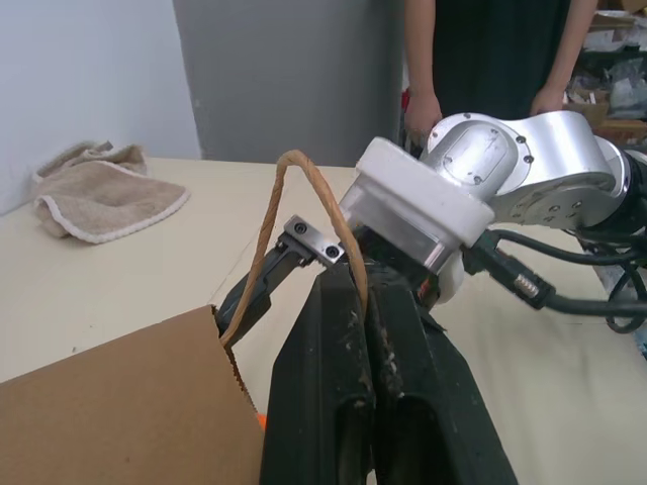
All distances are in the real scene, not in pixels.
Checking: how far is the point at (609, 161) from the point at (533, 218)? 5 cm
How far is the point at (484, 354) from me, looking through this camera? 32 cm
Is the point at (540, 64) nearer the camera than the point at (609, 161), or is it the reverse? the point at (609, 161)
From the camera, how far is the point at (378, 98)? 93 cm
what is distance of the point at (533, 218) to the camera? 23 cm
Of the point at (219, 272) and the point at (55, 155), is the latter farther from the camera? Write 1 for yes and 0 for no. 1
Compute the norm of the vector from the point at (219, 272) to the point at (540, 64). 88 cm
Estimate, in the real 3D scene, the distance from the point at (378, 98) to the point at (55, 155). 67 cm
